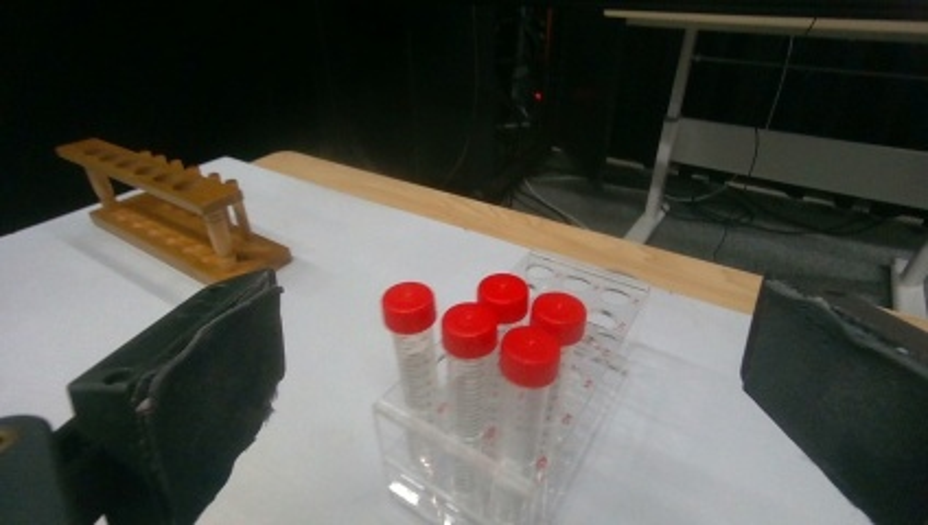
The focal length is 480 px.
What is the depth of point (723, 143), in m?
1.52
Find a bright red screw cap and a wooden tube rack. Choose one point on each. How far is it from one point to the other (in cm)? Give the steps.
Bright red screw cap: pixel (559, 311), depth ≈ 17.6 cm
Wooden tube rack: pixel (171, 219), depth ≈ 47.8 cm
Offset across the image ≈ 33.6 cm
Depth offset = 47.8 - 17.6 = 30.2 cm
Straight-line distance = √(offset across the image² + depth offset²) = √(33.6² + 30.2²) = 45.2 cm
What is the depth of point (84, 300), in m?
0.39
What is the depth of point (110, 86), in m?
1.05
